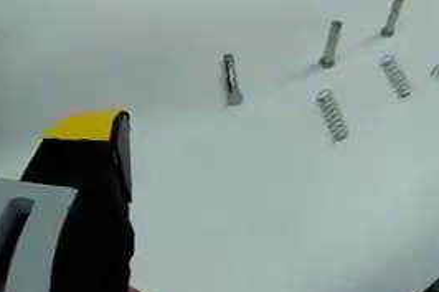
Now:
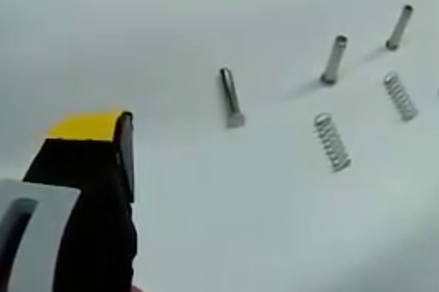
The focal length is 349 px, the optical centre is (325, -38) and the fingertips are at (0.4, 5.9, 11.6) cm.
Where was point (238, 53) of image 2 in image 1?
[241, 40]
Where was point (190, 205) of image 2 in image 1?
[195, 175]
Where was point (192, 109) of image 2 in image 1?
[197, 92]
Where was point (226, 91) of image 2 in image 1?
[229, 74]
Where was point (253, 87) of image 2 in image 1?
[256, 70]
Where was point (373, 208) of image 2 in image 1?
[370, 176]
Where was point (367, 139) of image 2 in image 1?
[365, 114]
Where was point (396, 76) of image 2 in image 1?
[393, 59]
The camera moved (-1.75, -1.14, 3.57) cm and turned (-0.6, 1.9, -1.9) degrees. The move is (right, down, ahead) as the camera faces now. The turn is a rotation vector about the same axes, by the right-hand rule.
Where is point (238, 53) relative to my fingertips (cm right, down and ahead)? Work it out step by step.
Same point in image 1: (241, 40)
Lens distortion: small
Without the rotation = (241, 40) rotated by (0.6, -1.9, 1.9) degrees = (226, 34)
Disparity in y = 34 − 53 = -19 px
Pixels from centre = 34 − (-38) = 72 px
Depth = (focal length × move down − pixels from centre × move ahead) / disparity = (349 × (-1.14) − 72 × 3.57) / (-19) = (-397.86 − 257.04) / (-19) = -654.9 / (-19) = 34.5 cm
Right of the camera ≈ -8.9 cm
Down from the camera ≈ 9.5 cm
Offset = (right, down, depth) − fingertips = (-8.9, 9.5, 34.5) − (0.4, 5.9, 11.6) = (-9.3, 3.6, 22.9) cm
Would the fingertips close on that exact spot? no
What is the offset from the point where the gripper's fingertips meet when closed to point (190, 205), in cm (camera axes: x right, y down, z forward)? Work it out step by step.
Same point in image 1: (195, 175)
Lens distortion: too large to triangulate
Depth by eye ≈ 19.7 cm
Right of the camera ≈ -9.9 cm
Down from the camera ≈ 17.9 cm
Offset = (right, down, depth) − fingertips = (-9.9, 17.9, 19.7) − (0.4, 5.9, 11.6) = (-10.3, 12.0, 8.1) cm
Would the fingertips close on that exact spot? no
